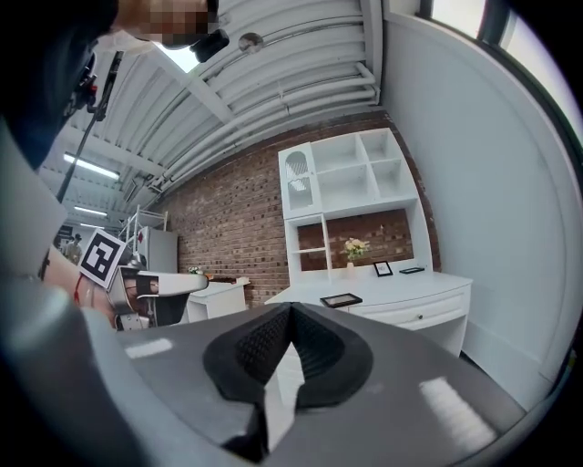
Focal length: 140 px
What depth does the camera see the spot at 246,231 at?
Options: 4.9 feet | 3.0 feet
-> 4.9 feet
What depth does the camera see the spot at 331,190 at?
Options: 14.9 feet | 7.5 feet | 3.8 feet | 1.9 feet
-> 3.8 feet
What depth does the camera see the spot at 175,182 at?
Options: 3.7 feet | 6.6 feet
-> 6.6 feet
What depth does the camera see the spot at 249,187 at?
Options: 31.0 feet | 17.0 feet | 5.1 feet | 9.4 feet
-> 5.1 feet
What depth does the camera see the spot at 313,125 at?
Options: 38.4 feet | 4.6 feet | 9.4 feet | 19.0 feet
-> 4.6 feet
What depth does the camera see the spot at 352,306 at?
Options: 0.9 feet | 1.6 feet
-> 1.6 feet
What is the depth value of the spot at 201,142?
Options: 37.5 feet | 9.4 feet | 4.7 feet | 18.7 feet
-> 4.7 feet
